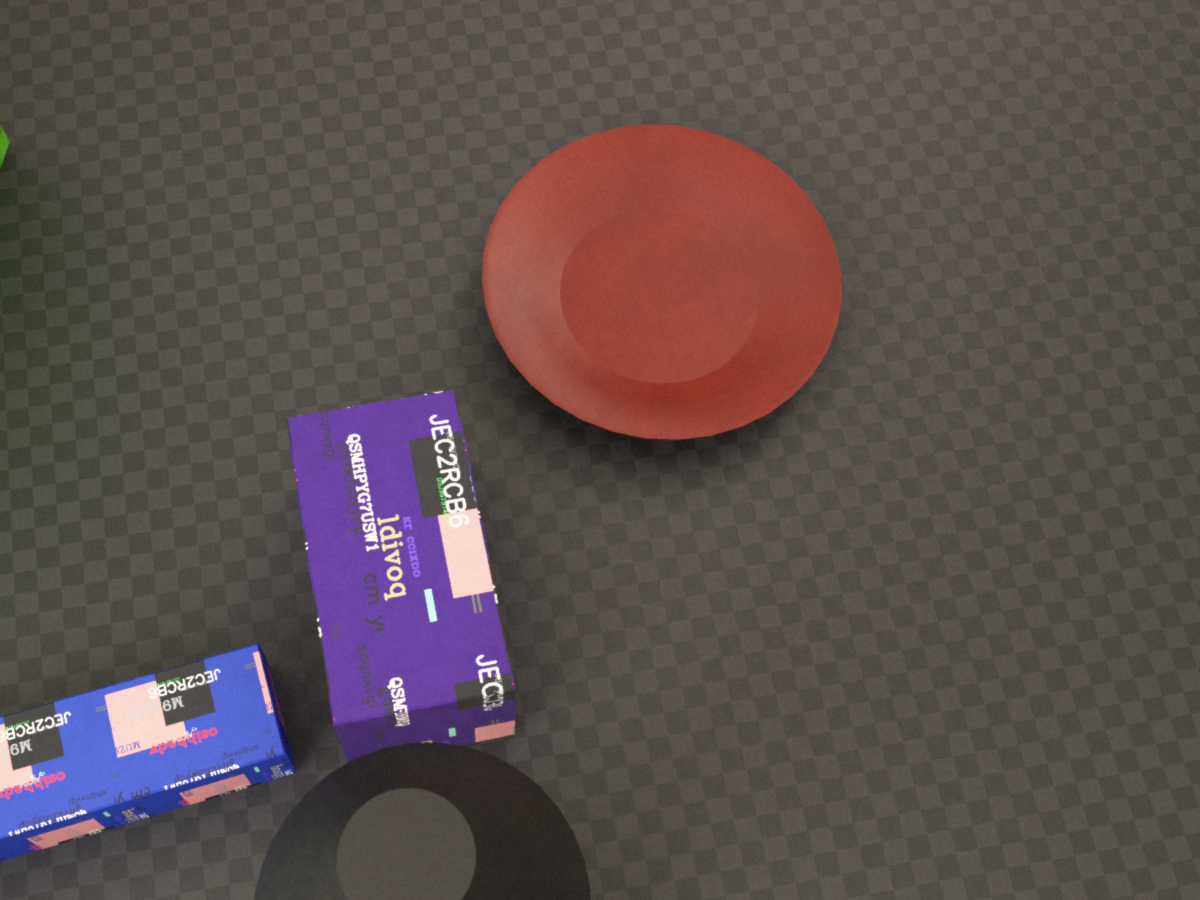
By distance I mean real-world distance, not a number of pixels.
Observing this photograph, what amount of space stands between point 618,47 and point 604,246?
121 millimetres

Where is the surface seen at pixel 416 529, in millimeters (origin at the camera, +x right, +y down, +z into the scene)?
(-72, 31, 632)

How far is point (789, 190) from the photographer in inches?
30.12

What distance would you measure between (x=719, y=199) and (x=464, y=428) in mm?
169

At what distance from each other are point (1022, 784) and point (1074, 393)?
0.622 ft

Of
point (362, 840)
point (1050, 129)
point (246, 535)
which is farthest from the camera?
point (1050, 129)

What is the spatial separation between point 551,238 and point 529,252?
0.01 m

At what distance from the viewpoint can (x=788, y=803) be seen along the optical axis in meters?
0.67

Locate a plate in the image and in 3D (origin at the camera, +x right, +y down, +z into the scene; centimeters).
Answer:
(661,281), at (2.9, -8.0, 76.1)

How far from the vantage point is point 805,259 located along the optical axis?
0.76 meters

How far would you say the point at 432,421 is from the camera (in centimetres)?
65.1

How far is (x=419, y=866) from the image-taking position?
34.6cm

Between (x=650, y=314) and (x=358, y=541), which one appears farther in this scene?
(x=650, y=314)

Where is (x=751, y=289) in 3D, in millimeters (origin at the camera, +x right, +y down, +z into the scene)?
(72, -76, 762)

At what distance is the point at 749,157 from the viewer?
30.35 inches

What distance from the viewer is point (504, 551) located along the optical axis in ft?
2.32

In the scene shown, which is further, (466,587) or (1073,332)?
(1073,332)

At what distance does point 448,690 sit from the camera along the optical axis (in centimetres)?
60.7
